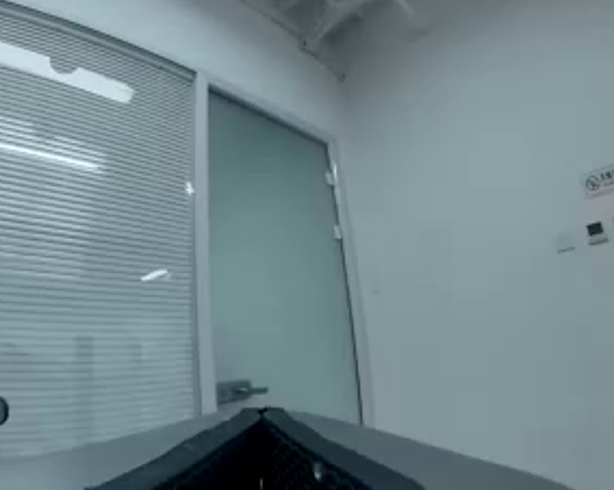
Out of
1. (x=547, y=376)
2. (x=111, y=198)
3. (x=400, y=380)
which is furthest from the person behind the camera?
(x=400, y=380)

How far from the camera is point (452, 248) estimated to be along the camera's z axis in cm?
161.1

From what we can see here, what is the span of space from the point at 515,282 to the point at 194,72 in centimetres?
170.0

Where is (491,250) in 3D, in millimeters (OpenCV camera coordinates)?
(872, 23, 1485)

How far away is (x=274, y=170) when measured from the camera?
1591 mm

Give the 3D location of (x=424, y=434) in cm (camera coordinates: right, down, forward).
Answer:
(61.8, 95.0, 151.4)

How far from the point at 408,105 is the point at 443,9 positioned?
689 mm

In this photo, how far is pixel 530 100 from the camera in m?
1.42

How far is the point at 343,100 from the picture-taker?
222.4 cm

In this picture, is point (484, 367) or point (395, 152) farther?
point (395, 152)

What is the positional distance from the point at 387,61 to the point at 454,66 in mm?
473

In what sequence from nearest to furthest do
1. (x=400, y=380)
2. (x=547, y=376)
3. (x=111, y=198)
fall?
(x=111, y=198)
(x=547, y=376)
(x=400, y=380)

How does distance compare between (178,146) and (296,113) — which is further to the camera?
(296,113)

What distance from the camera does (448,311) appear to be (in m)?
1.57

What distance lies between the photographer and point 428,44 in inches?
71.85

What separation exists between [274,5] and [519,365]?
2522mm

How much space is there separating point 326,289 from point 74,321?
1.16 meters

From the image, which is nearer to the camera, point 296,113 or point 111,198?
point 111,198

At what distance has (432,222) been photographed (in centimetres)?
170.0

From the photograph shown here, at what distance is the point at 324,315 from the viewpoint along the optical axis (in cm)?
158.3

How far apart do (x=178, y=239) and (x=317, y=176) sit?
98.9 centimetres

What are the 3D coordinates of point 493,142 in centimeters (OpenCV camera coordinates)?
(94.0, -50.8, 153.5)

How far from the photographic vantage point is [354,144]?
210.4cm
